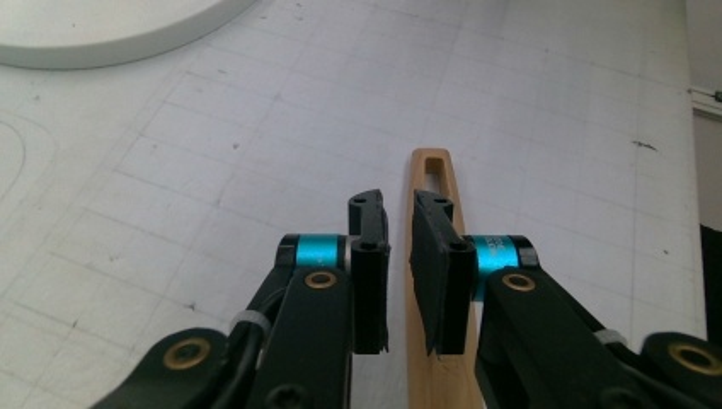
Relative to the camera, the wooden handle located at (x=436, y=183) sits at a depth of 16 centimeters.
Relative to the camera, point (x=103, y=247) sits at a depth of 14 centimeters.
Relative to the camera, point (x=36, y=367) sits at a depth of 12 centimeters.
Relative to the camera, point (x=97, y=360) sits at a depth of 13 centimeters.
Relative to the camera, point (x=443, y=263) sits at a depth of 8 centimeters.
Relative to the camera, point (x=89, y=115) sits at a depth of 17 centimeters.
